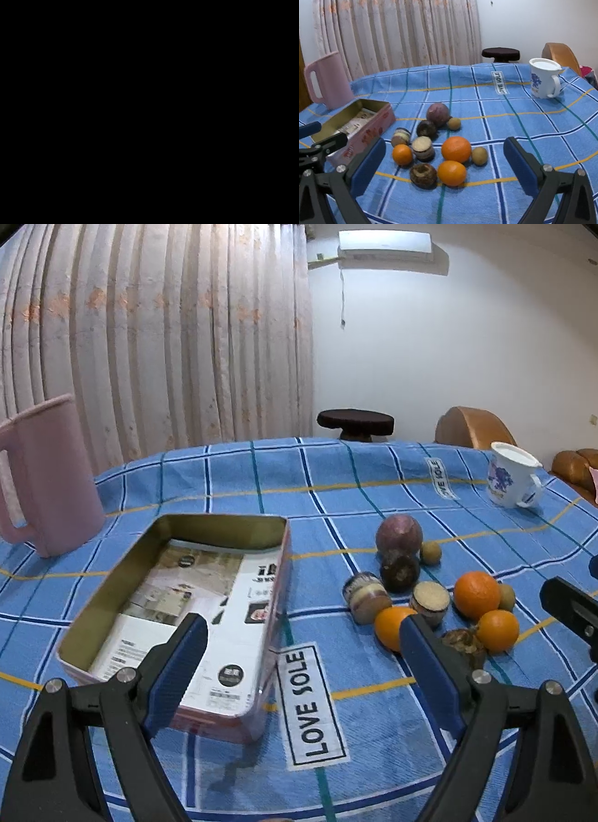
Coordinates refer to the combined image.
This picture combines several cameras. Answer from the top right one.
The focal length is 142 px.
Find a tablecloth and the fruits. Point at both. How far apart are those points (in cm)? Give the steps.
Tablecloth: at (563, 125), depth ≈ 21.9 cm
Fruits: at (456, 152), depth ≈ 19.2 cm
Difference across the image ≈ 24.2 cm
Depth difference = 21.9 - 19.2 = 2.7 cm
Straight-line distance = √(difference across the image² + depth difference²) = √(24.2² + 2.7²) = 24.4 cm
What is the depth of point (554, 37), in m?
1.686
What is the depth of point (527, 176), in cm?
6.4
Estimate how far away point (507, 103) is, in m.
0.337
